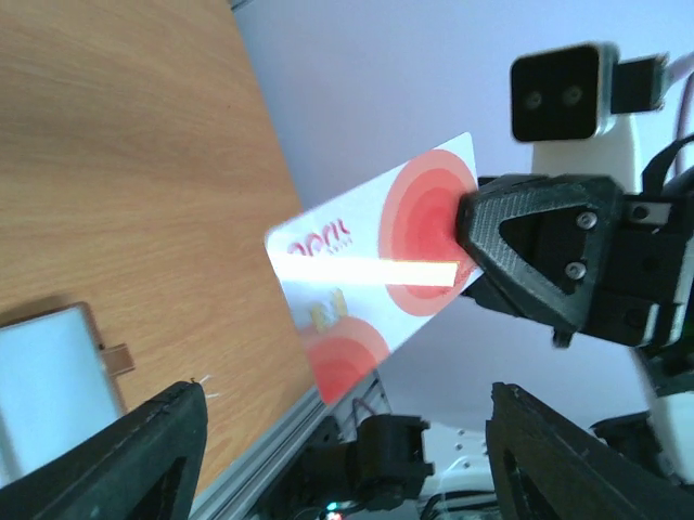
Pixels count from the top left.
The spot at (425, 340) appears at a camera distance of 76.1 cm.
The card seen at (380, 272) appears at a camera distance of 12.1 cm.
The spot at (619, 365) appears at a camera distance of 65.9 cm.
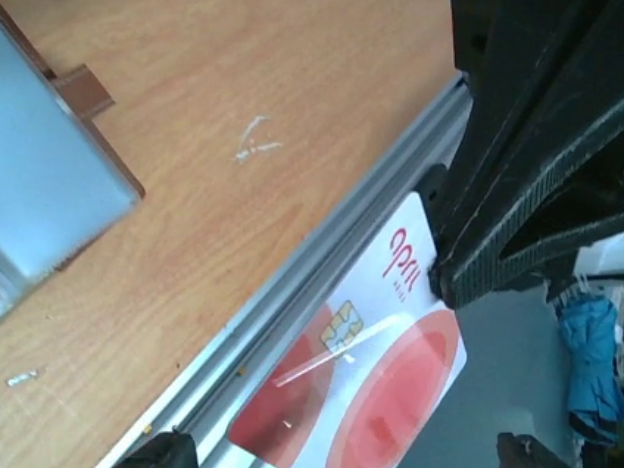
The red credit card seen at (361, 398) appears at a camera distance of 12.2 cm.
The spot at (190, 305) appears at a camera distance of 32.6 cm.
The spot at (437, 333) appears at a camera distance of 13.6 cm.
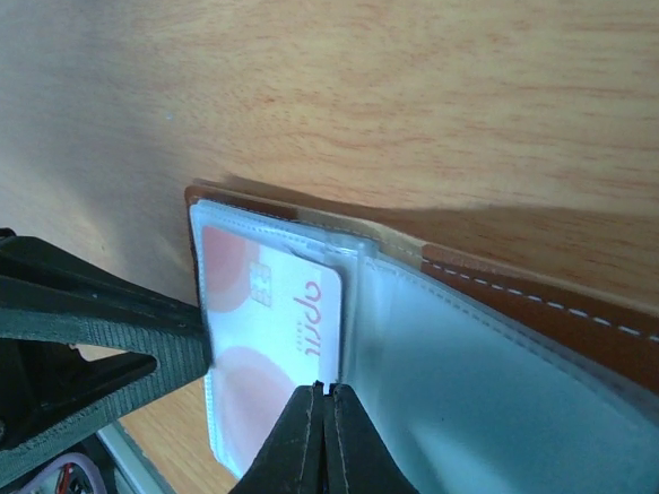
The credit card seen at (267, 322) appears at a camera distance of 11.3 cm.
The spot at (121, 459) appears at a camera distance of 30.4 cm.
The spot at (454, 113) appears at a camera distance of 8.1 cm.
